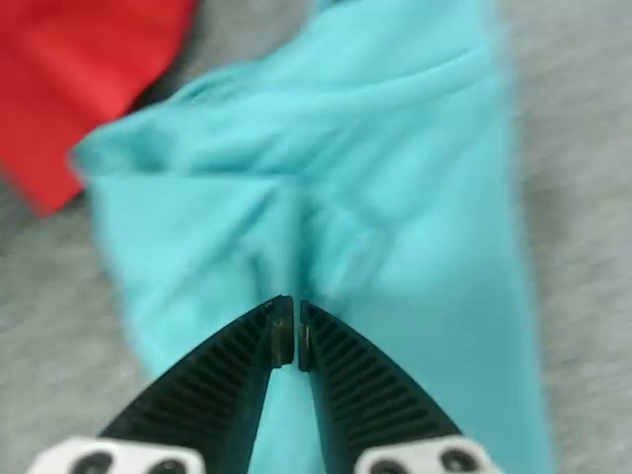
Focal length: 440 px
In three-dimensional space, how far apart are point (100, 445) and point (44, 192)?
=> 0.091 metres
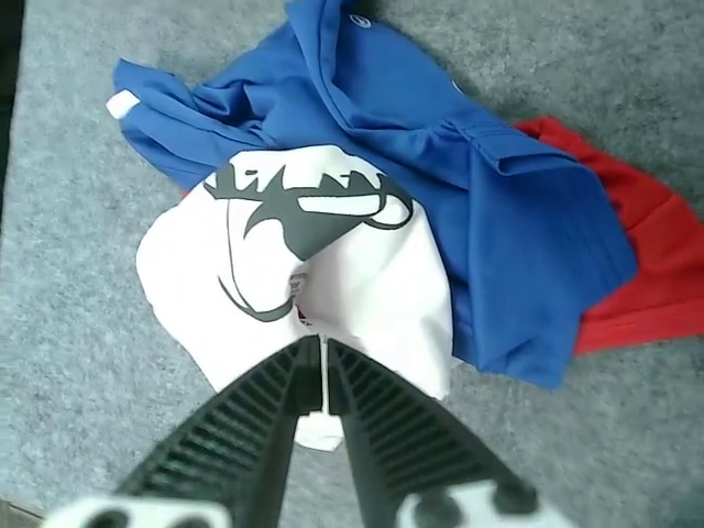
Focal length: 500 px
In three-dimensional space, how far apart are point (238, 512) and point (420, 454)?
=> 0.034 metres
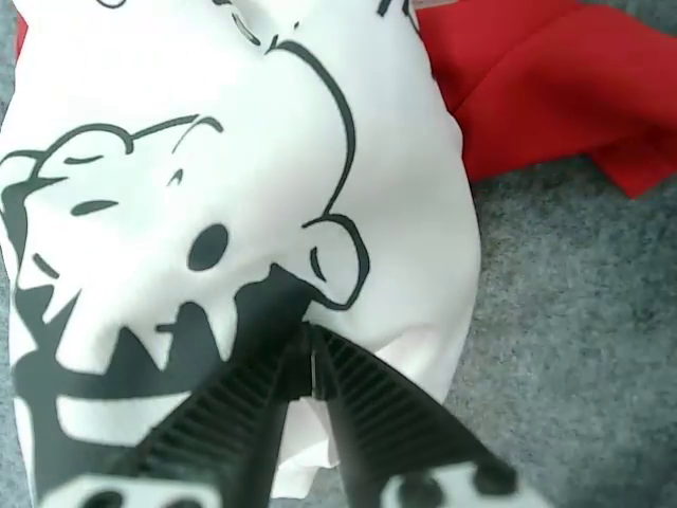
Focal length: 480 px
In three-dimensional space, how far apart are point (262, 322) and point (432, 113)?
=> 0.069 metres
